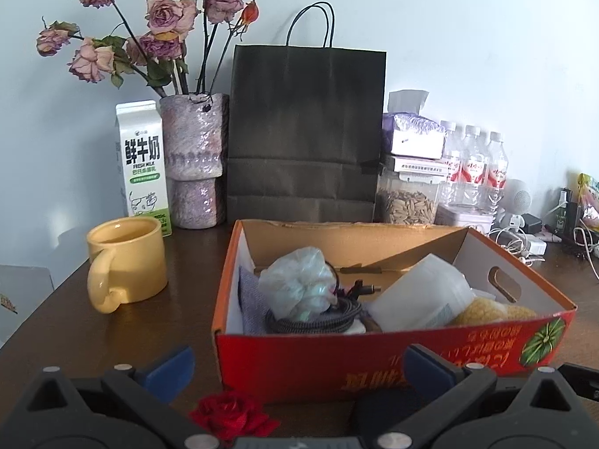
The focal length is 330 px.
If you cut out the yellow mug and the dark blue pouch and pasted them in a row reversing their left-to-right order, which would be leftmost, the dark blue pouch or the yellow mug?
A) the dark blue pouch B) the yellow mug
=> A)
A rangefinder aimed at the yellow mug accidentally measured the dark blue pouch instead. Is the resulting reading for the yellow mug too high or too low?
A) too high B) too low
=> B)
If a robot asked for the leftmost of the dark blue pouch and the yellow mug picked the dark blue pouch, did it make a mistake?
A) no B) yes
=> B)
Turn the image a quarter turn anticlockwise: which of the yellow mug or the dark blue pouch is then nearer the left-hand edge?
A) the yellow mug B) the dark blue pouch
=> A)
